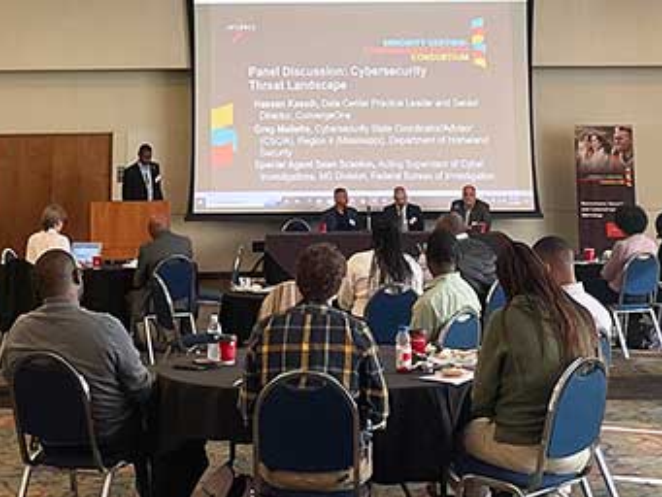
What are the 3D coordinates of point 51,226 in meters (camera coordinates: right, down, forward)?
(-2.29, -0.18, 7.00)

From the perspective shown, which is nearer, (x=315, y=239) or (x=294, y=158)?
(x=315, y=239)

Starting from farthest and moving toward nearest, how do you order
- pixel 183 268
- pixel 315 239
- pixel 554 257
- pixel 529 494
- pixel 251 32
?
pixel 251 32 > pixel 315 239 > pixel 183 268 > pixel 554 257 > pixel 529 494

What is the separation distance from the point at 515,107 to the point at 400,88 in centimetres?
148

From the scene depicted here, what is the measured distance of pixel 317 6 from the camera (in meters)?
10.6

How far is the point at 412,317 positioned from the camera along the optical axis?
392 cm

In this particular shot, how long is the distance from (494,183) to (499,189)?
0.10 metres

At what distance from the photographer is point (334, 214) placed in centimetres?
975

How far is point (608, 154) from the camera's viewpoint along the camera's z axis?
11.0 metres

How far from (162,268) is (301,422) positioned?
4091mm

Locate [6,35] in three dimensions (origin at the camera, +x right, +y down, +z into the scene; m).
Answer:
(-4.24, -2.79, 11.23)

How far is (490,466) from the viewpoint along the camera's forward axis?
101 inches

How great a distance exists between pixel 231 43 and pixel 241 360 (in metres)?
7.97

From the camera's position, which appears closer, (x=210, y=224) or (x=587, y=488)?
(x=587, y=488)

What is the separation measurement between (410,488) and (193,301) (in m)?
3.45

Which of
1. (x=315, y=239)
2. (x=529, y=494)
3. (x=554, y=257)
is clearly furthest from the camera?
(x=315, y=239)

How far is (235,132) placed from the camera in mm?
10545

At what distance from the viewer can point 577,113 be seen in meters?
11.4

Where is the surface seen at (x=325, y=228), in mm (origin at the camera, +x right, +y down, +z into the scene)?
(-58, -228, 9391)

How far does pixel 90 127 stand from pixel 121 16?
152 cm

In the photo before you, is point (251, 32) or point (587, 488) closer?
point (587, 488)

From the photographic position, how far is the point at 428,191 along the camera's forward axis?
417 inches

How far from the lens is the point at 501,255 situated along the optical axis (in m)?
2.56
